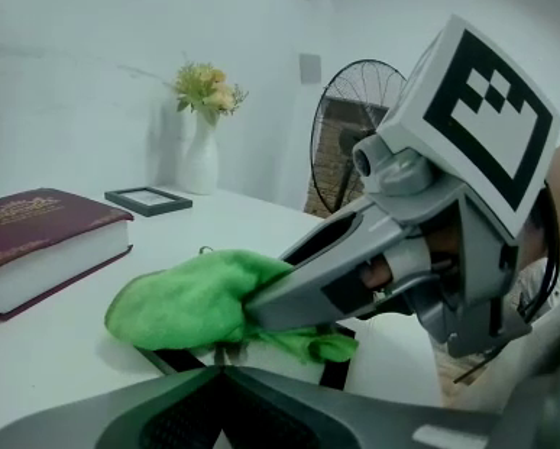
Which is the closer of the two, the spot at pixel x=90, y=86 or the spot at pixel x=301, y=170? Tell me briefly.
Looks like the spot at pixel x=90, y=86.
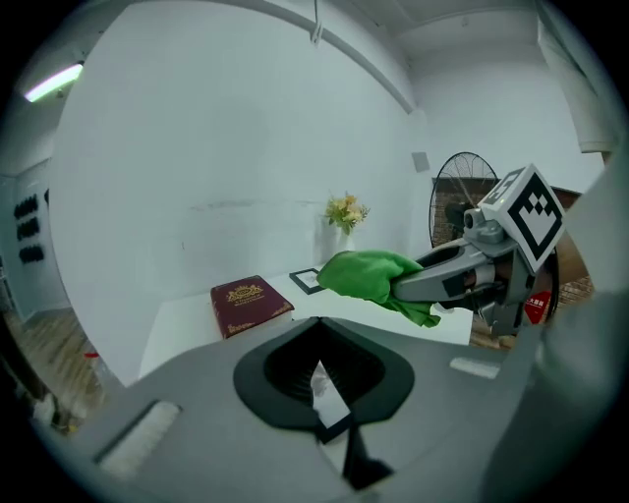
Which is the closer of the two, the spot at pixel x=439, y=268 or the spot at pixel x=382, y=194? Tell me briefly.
Looks like the spot at pixel x=439, y=268.
